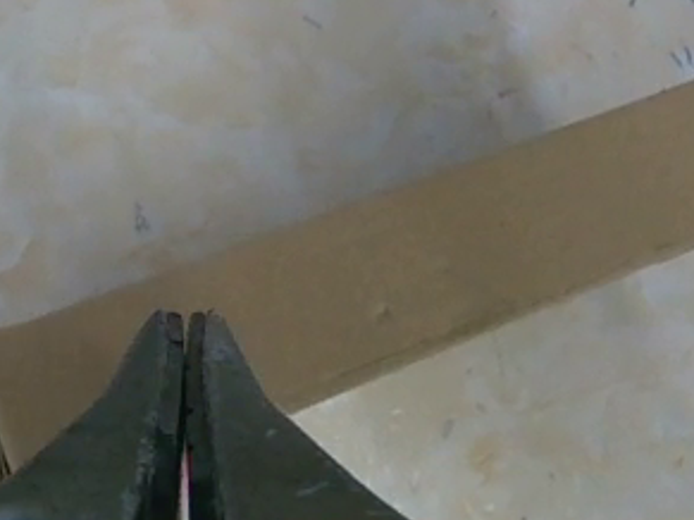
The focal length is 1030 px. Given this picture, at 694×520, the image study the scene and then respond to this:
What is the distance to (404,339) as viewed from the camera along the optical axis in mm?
186

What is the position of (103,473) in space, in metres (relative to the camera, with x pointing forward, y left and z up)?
(0.087, 0.021, -0.018)

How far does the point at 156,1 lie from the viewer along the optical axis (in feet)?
1.084

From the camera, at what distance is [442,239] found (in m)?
0.194

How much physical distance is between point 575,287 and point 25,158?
0.587 feet

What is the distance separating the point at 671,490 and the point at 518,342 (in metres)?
0.068

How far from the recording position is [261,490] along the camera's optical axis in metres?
0.085

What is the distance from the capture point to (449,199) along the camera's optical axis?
0.649 ft

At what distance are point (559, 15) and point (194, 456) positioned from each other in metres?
0.314

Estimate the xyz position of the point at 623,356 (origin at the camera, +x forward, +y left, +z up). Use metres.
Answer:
(0.360, -0.089, -0.031)

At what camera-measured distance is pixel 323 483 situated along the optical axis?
0.089 m

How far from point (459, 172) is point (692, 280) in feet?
0.657

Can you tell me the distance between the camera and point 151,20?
0.328 metres

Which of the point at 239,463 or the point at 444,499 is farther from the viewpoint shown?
the point at 444,499

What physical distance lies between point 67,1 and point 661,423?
0.238 meters

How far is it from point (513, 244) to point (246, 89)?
0.158m

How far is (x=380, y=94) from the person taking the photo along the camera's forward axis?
35.0 cm

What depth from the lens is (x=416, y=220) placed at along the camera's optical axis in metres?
0.194

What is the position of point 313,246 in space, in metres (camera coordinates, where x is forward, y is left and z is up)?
(0.187, 0.007, 0.002)
